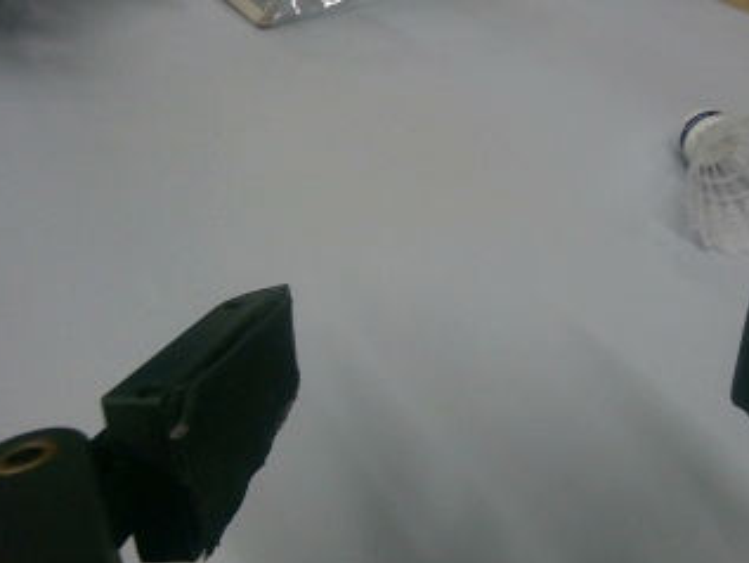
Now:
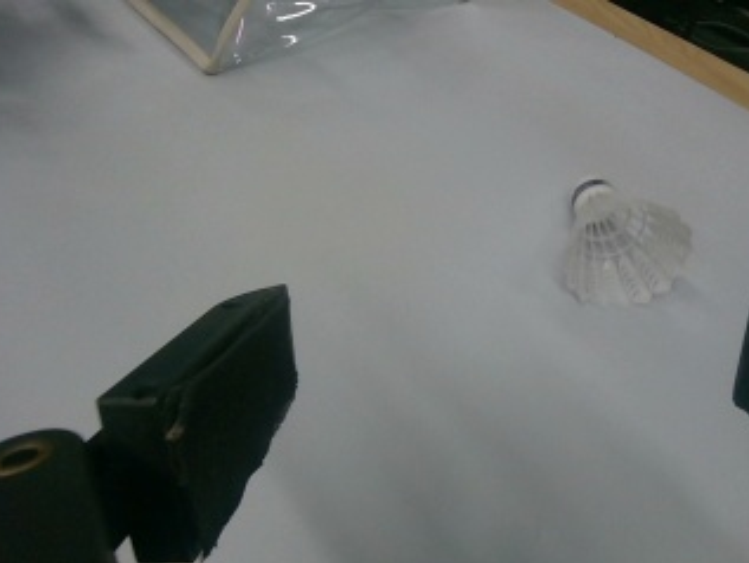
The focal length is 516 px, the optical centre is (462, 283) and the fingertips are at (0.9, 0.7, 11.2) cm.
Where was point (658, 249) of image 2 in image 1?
out of view
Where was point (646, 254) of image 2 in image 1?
out of view
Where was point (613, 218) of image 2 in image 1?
[733, 156]
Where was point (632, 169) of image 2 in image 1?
out of view
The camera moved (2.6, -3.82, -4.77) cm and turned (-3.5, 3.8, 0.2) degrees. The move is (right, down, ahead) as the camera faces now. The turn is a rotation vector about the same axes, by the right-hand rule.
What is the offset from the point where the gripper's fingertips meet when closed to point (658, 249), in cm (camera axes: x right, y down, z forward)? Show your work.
Same point in image 1: out of view, so can't triangulate
Depth ≈ 27.3 cm
Right of the camera = (x - centre x) × depth / focal length = (658 - 462) × 27.3 / 516 = 10.4 cm
Down from the camera = (y - centre y) × depth / focal length = (249 - 283) × 27.3 / 516 = -1.8 cm
Offset = (right, down, depth) - fingertips = (10.4, -1.8, 27.3) - (0.9, 0.7, 11.2) = (9.5, -2.5, 16.1) cm
Is that point where the fingertips would close? no
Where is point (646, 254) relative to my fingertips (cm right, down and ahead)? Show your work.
Same point in image 1: out of view, so can't triangulate
Depth ≈ 28.1 cm
Right of the camera = (x - centre x) × depth / focal length = (646 - 462) × 28.1 / 516 = 10.0 cm
Down from the camera = (y - centre y) × depth / focal length = (254 - 283) × 28.1 / 516 = -1.6 cm
Offset = (right, down, depth) - fingertips = (10.0, -1.6, 28.1) - (0.9, 0.7, 11.2) = (9.1, -2.3, 16.9) cm
Is that point where the fingertips would close? no
